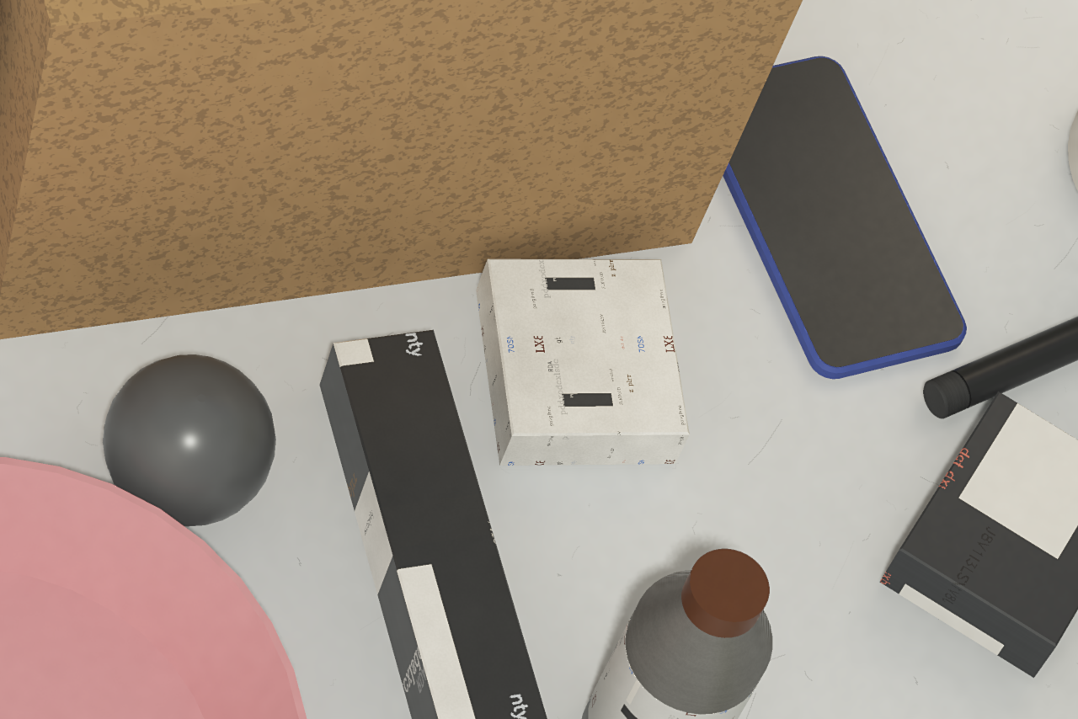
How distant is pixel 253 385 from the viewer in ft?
5.216

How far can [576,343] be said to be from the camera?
5.452 feet

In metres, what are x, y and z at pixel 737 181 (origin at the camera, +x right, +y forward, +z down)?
(0.084, 1.741, -0.075)

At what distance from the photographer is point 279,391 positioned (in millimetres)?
1652

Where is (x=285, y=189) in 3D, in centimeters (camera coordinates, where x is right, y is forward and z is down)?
(-9.8, 159.6, -6.6)

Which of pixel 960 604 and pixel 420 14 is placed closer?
pixel 420 14

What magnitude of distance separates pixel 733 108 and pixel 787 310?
116 mm

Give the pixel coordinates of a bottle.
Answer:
(691,645)

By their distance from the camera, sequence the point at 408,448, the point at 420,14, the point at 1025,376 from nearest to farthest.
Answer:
the point at 420,14 → the point at 408,448 → the point at 1025,376

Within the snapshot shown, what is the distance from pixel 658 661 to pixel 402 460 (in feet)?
0.497

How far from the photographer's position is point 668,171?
5.477ft

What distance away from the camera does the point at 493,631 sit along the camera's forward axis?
1.577 meters

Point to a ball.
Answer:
(190, 439)

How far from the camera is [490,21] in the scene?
60.24 inches

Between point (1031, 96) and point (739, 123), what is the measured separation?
20.8cm

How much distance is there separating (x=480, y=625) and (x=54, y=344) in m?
0.212

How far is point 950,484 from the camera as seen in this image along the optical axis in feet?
5.448

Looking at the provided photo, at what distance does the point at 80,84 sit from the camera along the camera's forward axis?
4.886ft
